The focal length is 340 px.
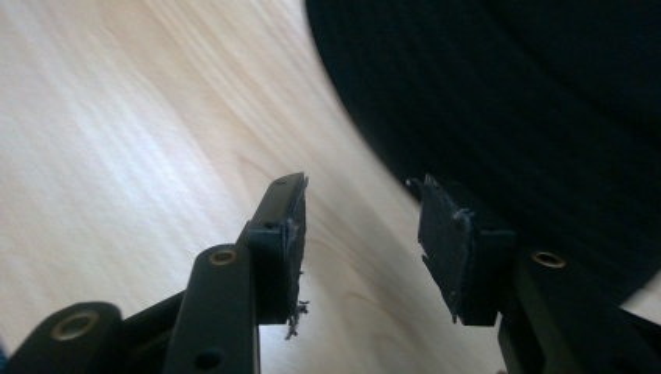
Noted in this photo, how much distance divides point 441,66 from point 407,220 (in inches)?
2.87

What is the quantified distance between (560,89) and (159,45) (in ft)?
0.625

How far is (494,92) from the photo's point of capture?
15.3cm

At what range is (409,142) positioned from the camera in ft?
0.501

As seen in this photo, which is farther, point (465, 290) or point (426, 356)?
point (426, 356)

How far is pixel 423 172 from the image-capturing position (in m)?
0.151

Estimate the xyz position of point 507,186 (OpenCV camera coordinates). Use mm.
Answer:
(78, 0, 148)

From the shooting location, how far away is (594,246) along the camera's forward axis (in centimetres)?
14.3

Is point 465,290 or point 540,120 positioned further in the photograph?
point 540,120

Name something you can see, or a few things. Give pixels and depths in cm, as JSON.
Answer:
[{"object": "cap", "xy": [505, 94], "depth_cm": 15.3}]

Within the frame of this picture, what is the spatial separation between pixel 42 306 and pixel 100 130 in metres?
0.081

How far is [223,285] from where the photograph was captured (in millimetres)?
62

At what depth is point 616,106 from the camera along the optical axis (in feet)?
0.490

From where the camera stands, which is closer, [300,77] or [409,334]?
[409,334]

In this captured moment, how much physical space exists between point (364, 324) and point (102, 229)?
0.124 m

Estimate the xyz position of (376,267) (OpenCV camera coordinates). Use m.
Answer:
(0.020, 0.035, 0.148)

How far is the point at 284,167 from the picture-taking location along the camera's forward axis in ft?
0.510

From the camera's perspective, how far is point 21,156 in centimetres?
15.8
